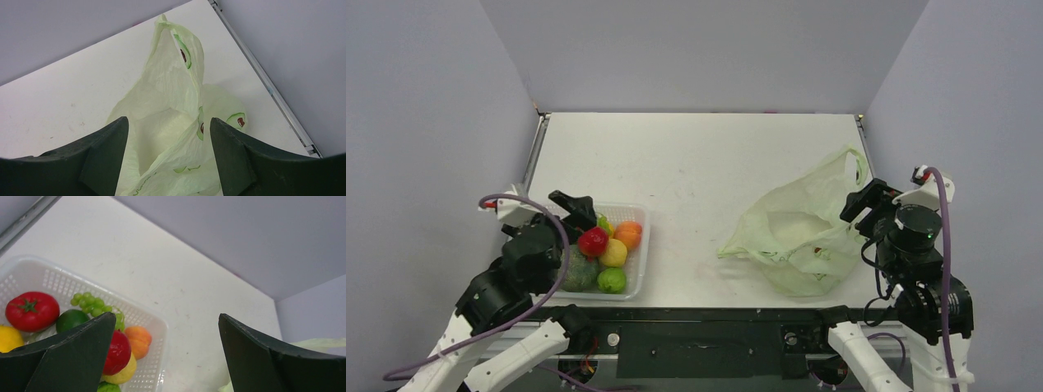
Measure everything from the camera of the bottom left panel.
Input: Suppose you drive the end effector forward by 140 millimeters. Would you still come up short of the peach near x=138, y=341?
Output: no
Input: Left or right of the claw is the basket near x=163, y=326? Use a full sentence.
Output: For alignment with the basket near x=163, y=326, the direction of travel is left.
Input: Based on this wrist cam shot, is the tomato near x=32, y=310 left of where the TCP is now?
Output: yes
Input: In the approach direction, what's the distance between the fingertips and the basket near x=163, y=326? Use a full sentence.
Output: Moving straight along its axis, the tool tip reaches the level of the basket near x=163, y=326 after 13.3 centimeters.
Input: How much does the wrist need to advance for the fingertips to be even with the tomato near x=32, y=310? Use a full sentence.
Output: Counting only the direction the gripper points, the tomato near x=32, y=310 is ahead of the jaw tips by 9.6 centimeters.
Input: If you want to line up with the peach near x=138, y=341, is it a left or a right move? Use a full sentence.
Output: Measured against the claw, the peach near x=138, y=341 lies left.
